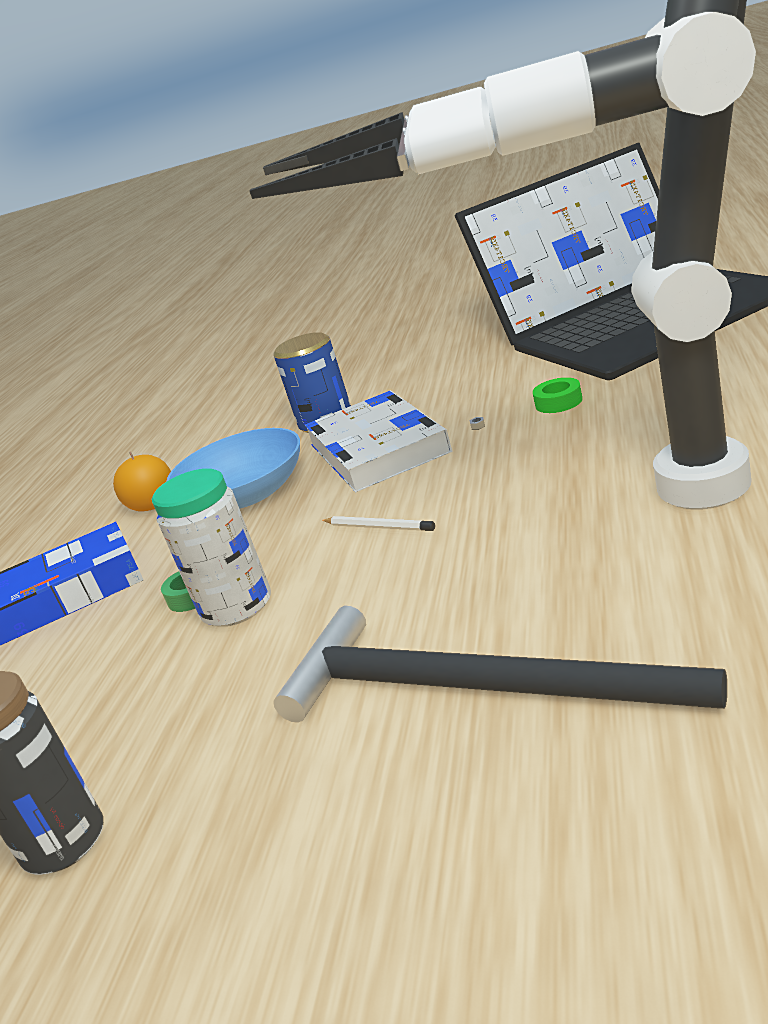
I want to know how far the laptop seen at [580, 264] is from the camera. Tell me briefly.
The depth of the laptop seen at [580, 264] is 128.7 centimeters.

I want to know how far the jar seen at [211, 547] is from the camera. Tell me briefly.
The depth of the jar seen at [211, 547] is 80.2 centimeters.

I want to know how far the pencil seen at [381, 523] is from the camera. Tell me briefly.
The depth of the pencil seen at [381, 523] is 92.2 centimeters.

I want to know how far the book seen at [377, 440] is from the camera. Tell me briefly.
The depth of the book seen at [377, 440] is 104.8 centimeters.

